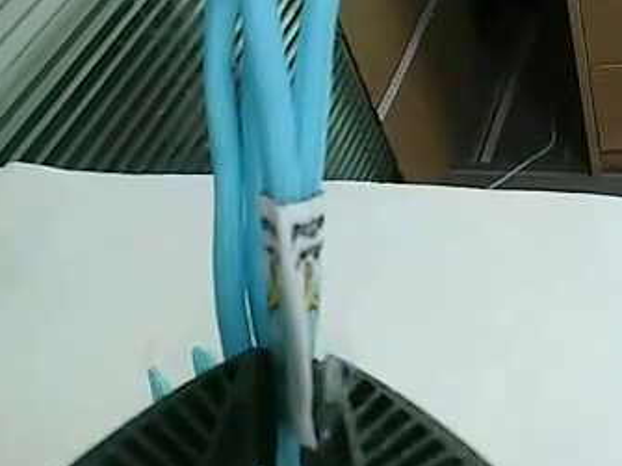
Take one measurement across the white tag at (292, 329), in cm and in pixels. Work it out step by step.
True size ≈ 3.6 cm
Edge pixels: (292, 203), (292, 424)
Apparent size = 424 − 203 = 221 px
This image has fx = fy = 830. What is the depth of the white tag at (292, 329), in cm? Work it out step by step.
Depth = focal length × true size / apparent size = 830 × 3.6 / 221 = 13.5 cm
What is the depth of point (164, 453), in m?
0.108
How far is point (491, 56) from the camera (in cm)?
197.3
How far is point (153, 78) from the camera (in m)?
1.060
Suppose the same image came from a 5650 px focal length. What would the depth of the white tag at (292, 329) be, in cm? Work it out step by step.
Depth = focal length × true size / apparent size = 5650 × 3.6 / 221 = 92.0 cm
